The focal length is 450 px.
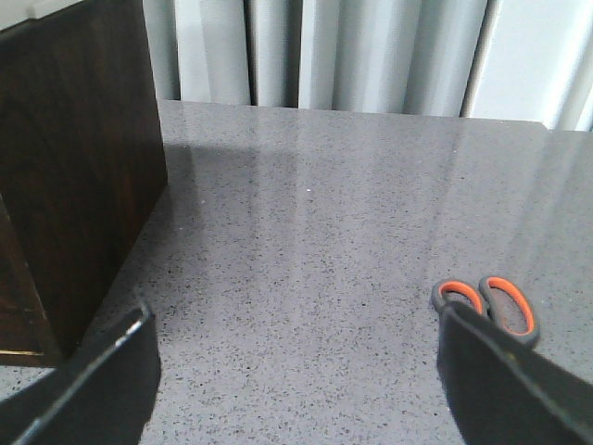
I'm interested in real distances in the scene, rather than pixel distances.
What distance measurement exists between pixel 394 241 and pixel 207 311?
0.634ft

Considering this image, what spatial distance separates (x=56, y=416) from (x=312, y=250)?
0.364m

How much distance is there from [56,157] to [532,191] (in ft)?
1.614

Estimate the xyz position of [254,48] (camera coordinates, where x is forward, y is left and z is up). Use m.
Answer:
(0.690, 0.069, 0.248)

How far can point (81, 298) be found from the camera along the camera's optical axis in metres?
0.327

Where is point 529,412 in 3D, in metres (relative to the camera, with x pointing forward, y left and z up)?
(0.071, -0.035, -0.031)

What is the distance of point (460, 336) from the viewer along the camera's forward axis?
0.095 meters

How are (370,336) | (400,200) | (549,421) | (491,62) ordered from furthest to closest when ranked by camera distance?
1. (491,62)
2. (400,200)
3. (370,336)
4. (549,421)

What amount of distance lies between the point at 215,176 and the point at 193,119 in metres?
0.171

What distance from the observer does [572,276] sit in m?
0.413

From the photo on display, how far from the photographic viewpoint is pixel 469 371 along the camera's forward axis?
9.2cm

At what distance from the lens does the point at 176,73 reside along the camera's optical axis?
0.730 meters

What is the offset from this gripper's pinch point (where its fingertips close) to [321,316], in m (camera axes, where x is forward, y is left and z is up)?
(0.245, -0.016, -0.051)

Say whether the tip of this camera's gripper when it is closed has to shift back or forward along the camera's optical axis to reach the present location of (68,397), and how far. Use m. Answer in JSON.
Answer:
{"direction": "back", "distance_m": 0.043}

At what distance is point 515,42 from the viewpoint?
0.642 metres

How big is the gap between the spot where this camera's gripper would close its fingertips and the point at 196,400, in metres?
0.214

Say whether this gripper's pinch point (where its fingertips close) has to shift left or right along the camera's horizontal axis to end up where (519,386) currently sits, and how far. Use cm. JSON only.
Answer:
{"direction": "right", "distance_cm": 3.6}

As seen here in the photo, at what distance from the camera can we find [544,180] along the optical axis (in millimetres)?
558

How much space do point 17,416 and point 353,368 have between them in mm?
278

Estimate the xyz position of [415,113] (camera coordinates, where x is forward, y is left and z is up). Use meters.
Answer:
(0.752, -0.191, 0.164)

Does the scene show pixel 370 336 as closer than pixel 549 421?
No

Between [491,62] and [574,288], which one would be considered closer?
[574,288]

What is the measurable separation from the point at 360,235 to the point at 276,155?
0.190 metres

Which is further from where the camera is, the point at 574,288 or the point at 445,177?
the point at 445,177

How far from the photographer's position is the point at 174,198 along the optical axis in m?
0.495

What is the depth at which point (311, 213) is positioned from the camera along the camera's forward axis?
0.482m

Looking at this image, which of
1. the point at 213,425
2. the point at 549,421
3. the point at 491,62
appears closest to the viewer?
the point at 549,421
